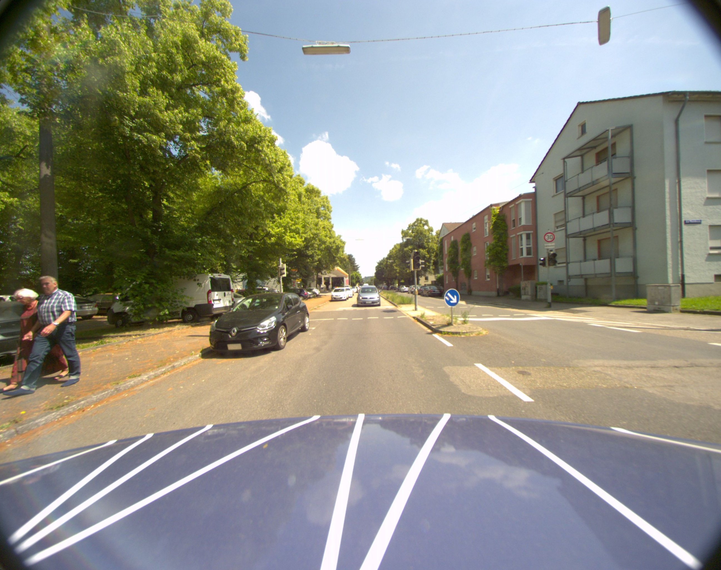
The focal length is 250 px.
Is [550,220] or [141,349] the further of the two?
[550,220]

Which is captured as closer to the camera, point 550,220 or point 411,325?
point 411,325

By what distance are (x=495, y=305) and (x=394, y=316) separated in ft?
33.0

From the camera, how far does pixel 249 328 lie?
5.85 m

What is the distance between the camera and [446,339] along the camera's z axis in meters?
7.43

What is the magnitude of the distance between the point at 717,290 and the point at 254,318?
21277 millimetres

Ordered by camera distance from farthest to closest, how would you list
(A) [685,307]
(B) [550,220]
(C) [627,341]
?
(B) [550,220] → (A) [685,307] → (C) [627,341]

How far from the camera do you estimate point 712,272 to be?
12.6 metres

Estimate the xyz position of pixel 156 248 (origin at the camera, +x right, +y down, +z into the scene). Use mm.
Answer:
(-7533, -1445, 9290)

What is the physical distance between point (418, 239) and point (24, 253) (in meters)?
54.3

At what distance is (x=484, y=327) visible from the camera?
9547mm

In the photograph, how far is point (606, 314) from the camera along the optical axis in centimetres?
1186

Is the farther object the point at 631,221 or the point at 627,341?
the point at 631,221

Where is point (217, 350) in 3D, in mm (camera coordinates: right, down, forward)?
(-3311, 1432, 5822)

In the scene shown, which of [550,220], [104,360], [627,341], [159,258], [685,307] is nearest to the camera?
[104,360]

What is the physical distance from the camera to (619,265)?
13.9 m

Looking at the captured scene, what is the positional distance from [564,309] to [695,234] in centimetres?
666

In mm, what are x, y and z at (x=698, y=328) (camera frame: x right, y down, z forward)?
(11171, 1333, 8417)

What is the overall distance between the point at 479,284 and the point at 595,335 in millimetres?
21711

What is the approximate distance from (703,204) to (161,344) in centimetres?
2419

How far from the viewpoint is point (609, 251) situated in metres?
15.6

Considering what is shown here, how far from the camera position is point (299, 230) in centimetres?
1686

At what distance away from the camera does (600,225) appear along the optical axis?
577 inches
